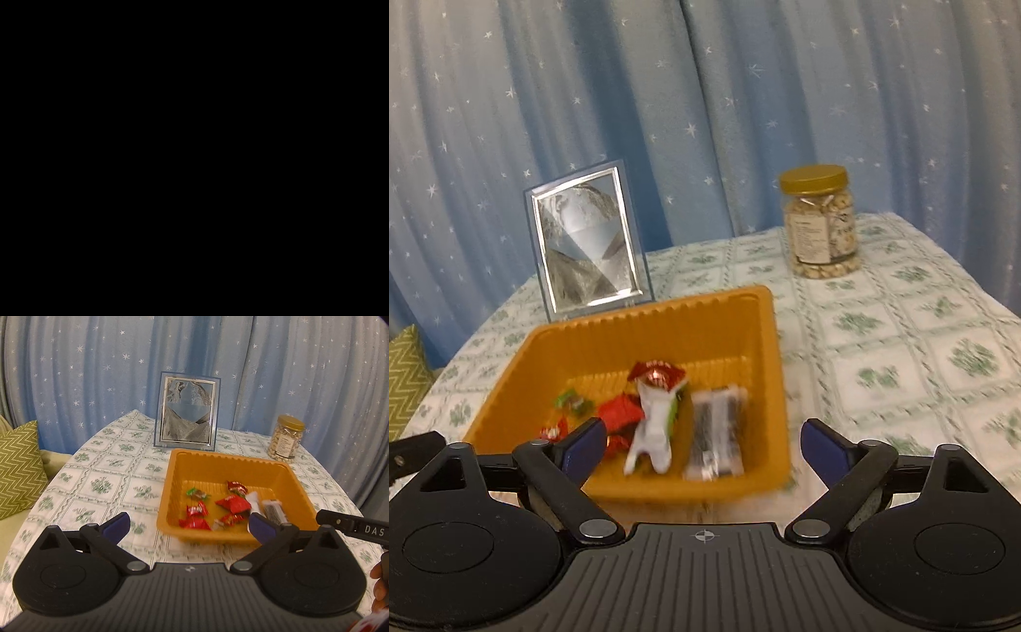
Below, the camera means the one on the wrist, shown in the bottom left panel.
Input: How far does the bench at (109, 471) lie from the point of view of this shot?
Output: approximately 393 millimeters
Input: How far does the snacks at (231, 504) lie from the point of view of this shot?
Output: approximately 309 millimeters
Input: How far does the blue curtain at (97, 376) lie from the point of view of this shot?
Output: approximately 656 millimeters
